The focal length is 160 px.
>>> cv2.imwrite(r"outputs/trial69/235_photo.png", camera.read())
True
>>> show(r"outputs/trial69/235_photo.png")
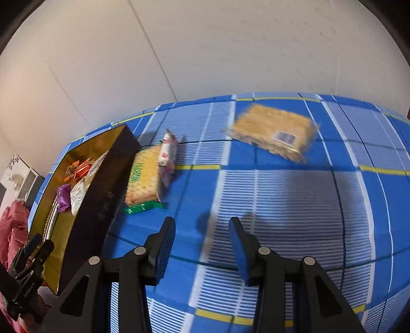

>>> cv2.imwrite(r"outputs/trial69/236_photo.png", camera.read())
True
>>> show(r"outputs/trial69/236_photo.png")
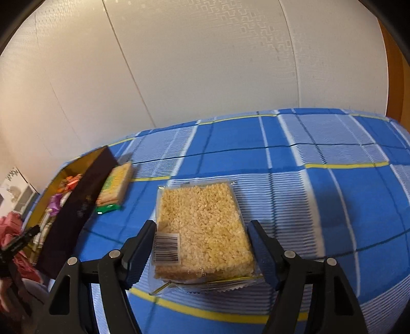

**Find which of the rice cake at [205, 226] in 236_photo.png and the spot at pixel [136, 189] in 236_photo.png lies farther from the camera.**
spot at pixel [136, 189] in 236_photo.png

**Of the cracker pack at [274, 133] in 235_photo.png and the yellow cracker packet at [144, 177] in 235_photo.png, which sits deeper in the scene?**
yellow cracker packet

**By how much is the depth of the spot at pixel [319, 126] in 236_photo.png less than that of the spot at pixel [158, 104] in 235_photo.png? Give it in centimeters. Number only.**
17.1

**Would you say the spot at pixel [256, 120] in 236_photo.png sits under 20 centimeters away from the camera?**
no

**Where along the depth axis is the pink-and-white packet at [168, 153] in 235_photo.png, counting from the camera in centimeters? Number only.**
19.2

